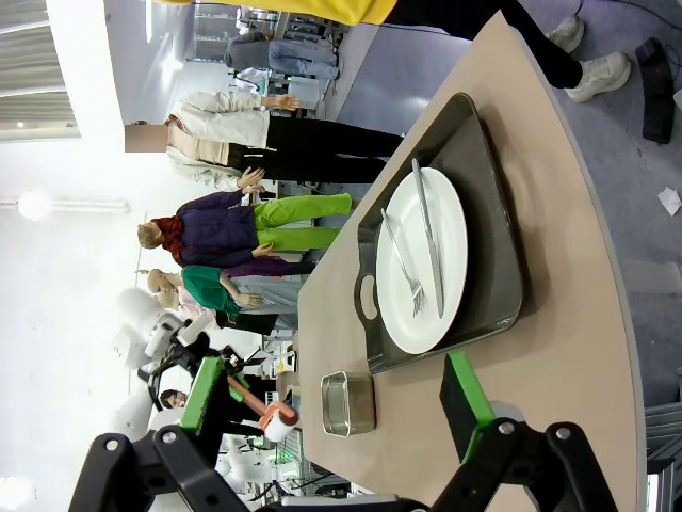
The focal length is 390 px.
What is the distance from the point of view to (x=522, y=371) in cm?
34.7

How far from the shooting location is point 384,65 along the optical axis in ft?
8.947

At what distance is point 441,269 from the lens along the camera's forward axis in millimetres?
483

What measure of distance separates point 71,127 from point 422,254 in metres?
5.842

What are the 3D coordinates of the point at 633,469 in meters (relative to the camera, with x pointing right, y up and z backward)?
(0.224, -0.159, -0.204)

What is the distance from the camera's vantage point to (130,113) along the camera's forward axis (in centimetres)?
414.1

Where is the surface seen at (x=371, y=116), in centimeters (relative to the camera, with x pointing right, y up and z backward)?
(23.9, 118.0, -297.2)

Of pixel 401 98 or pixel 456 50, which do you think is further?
pixel 401 98

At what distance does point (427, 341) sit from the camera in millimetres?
488

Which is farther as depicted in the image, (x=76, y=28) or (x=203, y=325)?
(x=76, y=28)

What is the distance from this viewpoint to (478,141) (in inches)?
16.84

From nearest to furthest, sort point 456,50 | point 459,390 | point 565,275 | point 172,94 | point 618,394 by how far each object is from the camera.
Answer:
point 459,390, point 618,394, point 565,275, point 456,50, point 172,94

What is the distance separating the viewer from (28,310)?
3.709m

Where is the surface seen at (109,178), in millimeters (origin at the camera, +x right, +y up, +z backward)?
(-3170, 1148, -4534)

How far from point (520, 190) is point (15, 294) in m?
5.500

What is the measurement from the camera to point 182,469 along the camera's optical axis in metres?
0.080

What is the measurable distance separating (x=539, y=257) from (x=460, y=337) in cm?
14.4

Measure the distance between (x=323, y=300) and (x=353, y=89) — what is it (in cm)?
294.2

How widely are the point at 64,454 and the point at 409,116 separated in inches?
201.66

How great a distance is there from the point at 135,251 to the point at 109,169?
1276 millimetres

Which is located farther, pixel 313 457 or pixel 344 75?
pixel 344 75

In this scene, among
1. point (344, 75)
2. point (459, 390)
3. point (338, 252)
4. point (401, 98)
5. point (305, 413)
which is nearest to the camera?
point (459, 390)

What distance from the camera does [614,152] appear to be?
3.220 ft
